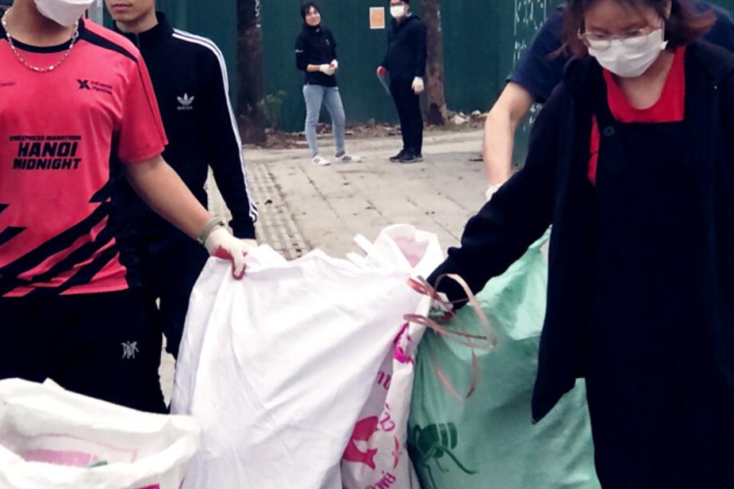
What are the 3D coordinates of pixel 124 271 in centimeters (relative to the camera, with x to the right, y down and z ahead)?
(-61, 7, 435)

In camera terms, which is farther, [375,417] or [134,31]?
[134,31]

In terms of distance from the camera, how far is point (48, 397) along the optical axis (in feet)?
11.2

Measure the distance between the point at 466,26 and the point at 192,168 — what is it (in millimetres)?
24152

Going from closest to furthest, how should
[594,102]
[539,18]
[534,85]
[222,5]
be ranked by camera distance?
[594,102] < [534,85] < [539,18] < [222,5]

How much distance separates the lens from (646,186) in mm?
3904

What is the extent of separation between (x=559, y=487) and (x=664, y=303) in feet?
1.96

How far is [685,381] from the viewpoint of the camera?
3.96m

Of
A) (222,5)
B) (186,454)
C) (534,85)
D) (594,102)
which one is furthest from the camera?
(222,5)

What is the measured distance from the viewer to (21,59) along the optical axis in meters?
4.22

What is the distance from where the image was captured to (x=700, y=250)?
3.90 m

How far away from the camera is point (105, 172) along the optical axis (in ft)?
14.1

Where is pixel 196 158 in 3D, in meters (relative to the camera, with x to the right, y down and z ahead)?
(-0.55, -0.28, 5.62)

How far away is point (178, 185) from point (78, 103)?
416 millimetres

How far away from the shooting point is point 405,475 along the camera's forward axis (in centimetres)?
431

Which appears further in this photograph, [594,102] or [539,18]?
[539,18]

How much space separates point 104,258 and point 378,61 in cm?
2410

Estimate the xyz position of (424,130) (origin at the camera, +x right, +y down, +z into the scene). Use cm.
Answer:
(86, -173, 2645)

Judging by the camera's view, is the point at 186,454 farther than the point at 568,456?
No

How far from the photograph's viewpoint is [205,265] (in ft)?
15.5

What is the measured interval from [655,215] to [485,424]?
2.33 ft

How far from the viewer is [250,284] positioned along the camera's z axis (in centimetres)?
436

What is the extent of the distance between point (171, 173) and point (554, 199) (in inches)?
41.0
